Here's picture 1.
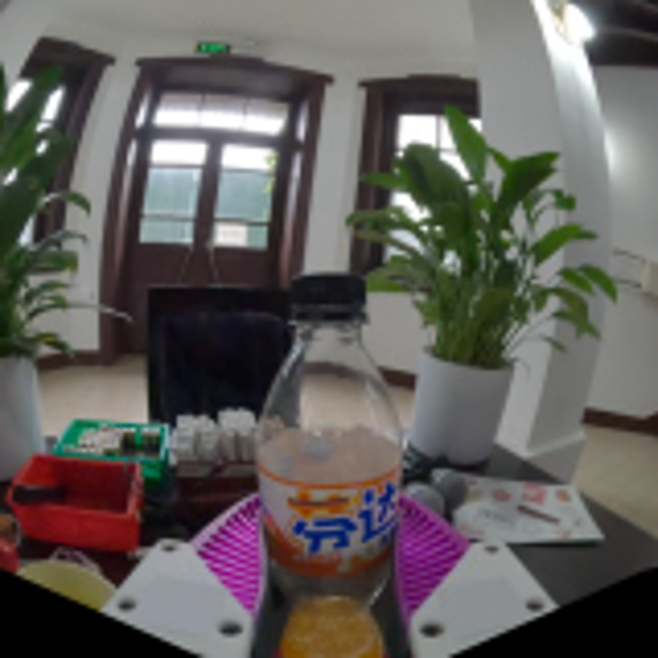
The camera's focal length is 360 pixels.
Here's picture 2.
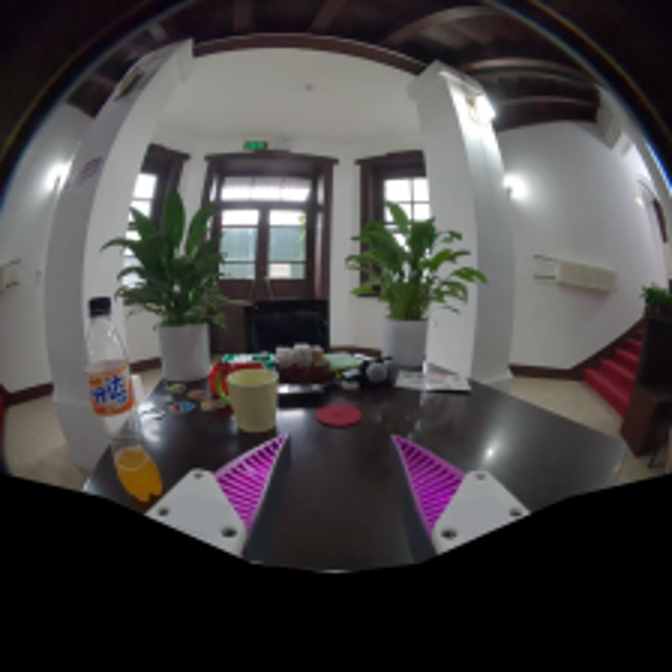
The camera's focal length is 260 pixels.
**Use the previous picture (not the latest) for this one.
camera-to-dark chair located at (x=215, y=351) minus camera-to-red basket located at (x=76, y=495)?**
Along the depth axis, the dark chair located at (x=215, y=351) lies beyond the red basket located at (x=76, y=495) by 0.53m.

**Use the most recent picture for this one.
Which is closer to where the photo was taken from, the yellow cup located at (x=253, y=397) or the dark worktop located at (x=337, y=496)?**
When the yellow cup located at (x=253, y=397) and the dark worktop located at (x=337, y=496) are compared by distance to the camera, the closer is the dark worktop.

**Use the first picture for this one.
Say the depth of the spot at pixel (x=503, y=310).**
The camera's distance to the spot at pixel (x=503, y=310) comes out to 0.47m.

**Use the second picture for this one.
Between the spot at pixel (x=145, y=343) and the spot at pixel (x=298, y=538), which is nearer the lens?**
Of the spot at pixel (x=298, y=538) and the spot at pixel (x=145, y=343), the shallower in depth is the spot at pixel (x=298, y=538).

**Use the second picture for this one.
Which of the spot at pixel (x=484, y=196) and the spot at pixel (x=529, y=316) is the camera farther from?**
Of the spot at pixel (x=484, y=196) and the spot at pixel (x=529, y=316), the one farther from the camera is the spot at pixel (x=529, y=316).

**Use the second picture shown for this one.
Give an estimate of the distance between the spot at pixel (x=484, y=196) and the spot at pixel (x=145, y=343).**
Taking depth into account, the spot at pixel (x=484, y=196) and the spot at pixel (x=145, y=343) are 3.99m apart.

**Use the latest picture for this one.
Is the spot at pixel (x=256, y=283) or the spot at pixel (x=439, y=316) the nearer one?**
Comparing how far the spot at pixel (x=256, y=283) and the spot at pixel (x=439, y=316) are from the camera, the nearer is the spot at pixel (x=439, y=316).

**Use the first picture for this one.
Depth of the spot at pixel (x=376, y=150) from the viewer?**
From the lens, the spot at pixel (x=376, y=150) is about 3.14m away.

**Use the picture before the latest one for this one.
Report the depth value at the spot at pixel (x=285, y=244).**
The range from the camera to the spot at pixel (x=285, y=244) is 3.24m.

